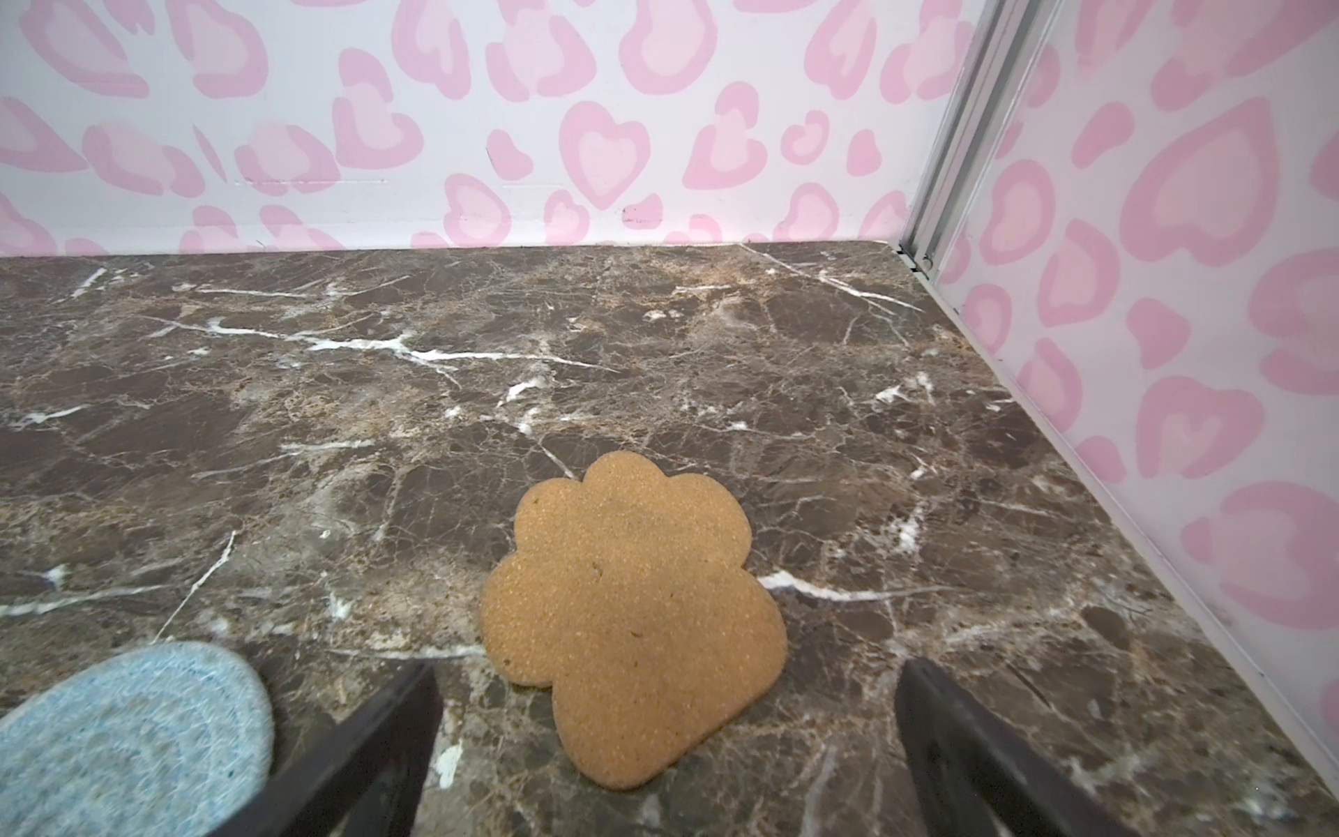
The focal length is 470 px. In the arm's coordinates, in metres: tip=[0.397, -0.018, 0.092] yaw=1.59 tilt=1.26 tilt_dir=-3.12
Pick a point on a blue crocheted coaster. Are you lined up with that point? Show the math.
Blue crocheted coaster: pixel (137, 751)
Where the gripper would land if it went straight down: (660, 780)
Error right in the image ~ -0.169 m
Error up in the image ~ 0.007 m
Image right, in the arm's axes = (cos(yaw), sin(yaw)) = (cos(1.59), sin(1.59)) = (-0.019, 1.000)
Image up, in the arm's axes = (-sin(yaw), cos(yaw)) = (-1.000, -0.019)
Move = error right * image right + error up * image up = -0.169 * (-0.019, 1.000) + 0.007 * (-1.000, -0.019) = (-0.004, -0.169) m
New position = tip + move = (0.397, -0.018) + (-0.004, -0.169) = (0.393, -0.187) m
Distance to move = sqrt((-0.004)**2 + (-0.169)**2) = 0.169 m
Lined up (within 0.02 m)? 0.169 >= 0.02, so no
